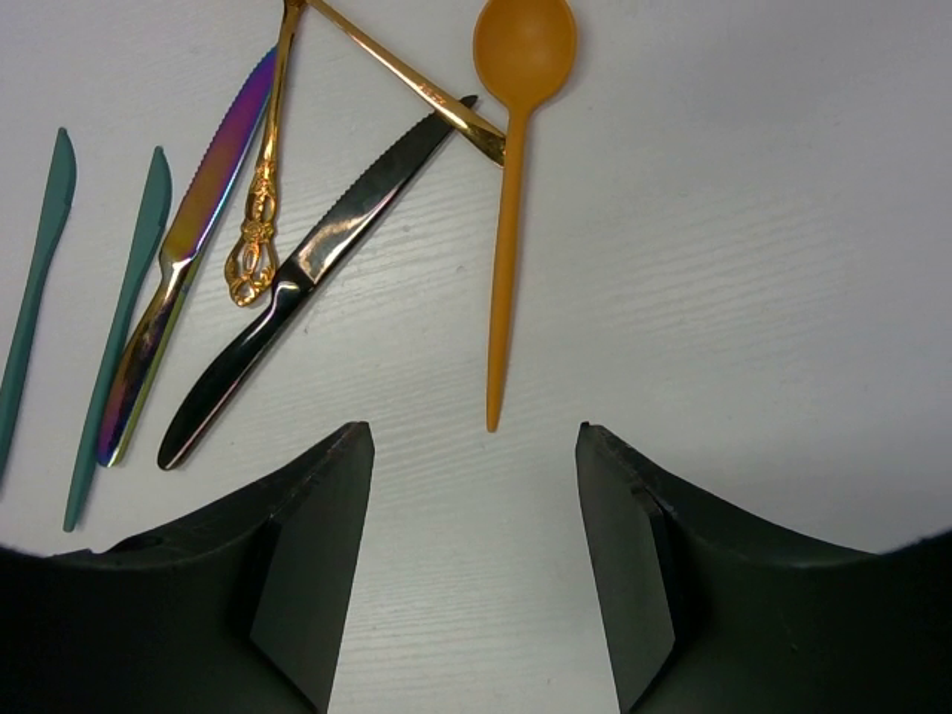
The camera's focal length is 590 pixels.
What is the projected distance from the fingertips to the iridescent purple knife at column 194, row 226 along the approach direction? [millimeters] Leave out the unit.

135

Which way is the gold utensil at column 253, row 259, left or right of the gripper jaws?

left

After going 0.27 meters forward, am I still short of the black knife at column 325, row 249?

No

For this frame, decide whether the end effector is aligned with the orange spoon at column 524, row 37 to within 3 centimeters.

No

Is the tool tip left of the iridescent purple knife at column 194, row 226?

No

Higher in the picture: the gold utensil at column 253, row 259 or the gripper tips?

The gold utensil at column 253, row 259

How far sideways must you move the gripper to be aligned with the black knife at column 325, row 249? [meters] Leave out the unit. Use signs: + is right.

-0.064

